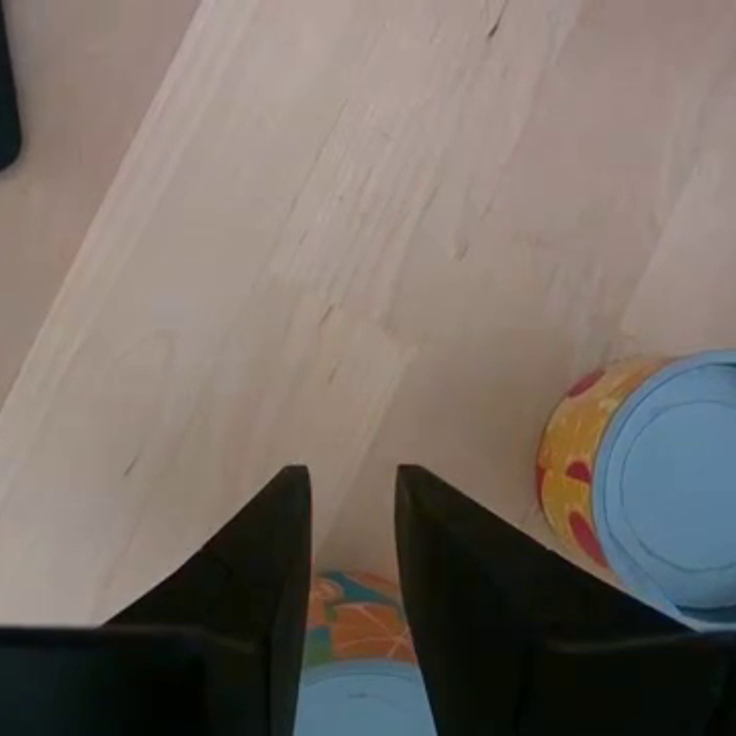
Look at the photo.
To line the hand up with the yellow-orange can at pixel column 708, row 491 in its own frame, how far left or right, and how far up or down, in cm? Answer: Right 9.0 cm and down 2.4 cm.
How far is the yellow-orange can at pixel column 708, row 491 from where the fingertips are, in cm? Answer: 10.2 cm.
